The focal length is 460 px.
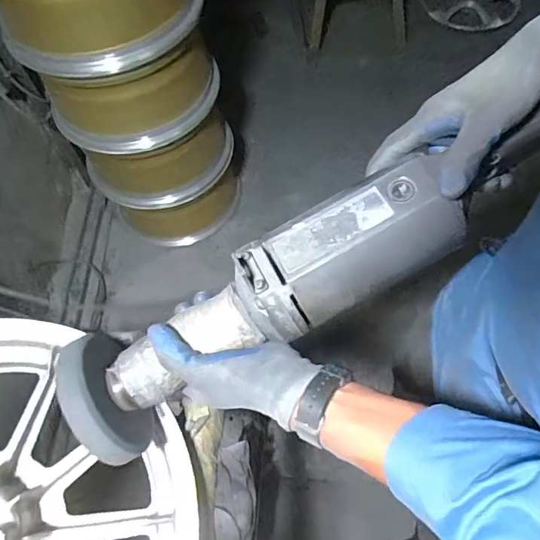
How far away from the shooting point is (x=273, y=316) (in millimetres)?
381

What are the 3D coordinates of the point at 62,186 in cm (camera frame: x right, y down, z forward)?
(-71.1, -28.9, 154.3)

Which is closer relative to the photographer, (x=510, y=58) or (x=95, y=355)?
(x=510, y=58)

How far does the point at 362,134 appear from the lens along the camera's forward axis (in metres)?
2.280

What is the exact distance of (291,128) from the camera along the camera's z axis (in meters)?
2.083

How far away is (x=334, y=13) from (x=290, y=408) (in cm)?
203.4

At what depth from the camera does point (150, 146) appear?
1.177 metres

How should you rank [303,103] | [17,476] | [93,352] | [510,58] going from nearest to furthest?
[510,58] → [93,352] → [17,476] → [303,103]

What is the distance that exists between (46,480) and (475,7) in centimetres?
257.0

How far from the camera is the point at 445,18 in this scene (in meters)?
2.132

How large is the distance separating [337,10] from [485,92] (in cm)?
189.8

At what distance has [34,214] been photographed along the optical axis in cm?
143.8

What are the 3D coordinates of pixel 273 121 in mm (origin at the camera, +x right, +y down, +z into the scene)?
(14, -676, 2027)

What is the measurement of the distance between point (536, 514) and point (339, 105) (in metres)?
2.166

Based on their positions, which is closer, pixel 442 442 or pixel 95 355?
pixel 442 442

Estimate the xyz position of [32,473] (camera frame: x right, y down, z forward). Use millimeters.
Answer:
(-258, 220, 508)

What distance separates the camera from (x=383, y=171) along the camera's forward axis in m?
0.395

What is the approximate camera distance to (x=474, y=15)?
2.148 metres

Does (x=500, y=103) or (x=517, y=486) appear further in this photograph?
(x=500, y=103)

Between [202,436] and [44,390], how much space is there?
193 mm

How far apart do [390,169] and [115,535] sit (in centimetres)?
46.0

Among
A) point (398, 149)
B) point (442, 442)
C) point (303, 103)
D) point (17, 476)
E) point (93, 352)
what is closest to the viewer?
point (442, 442)

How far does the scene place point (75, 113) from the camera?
1073mm
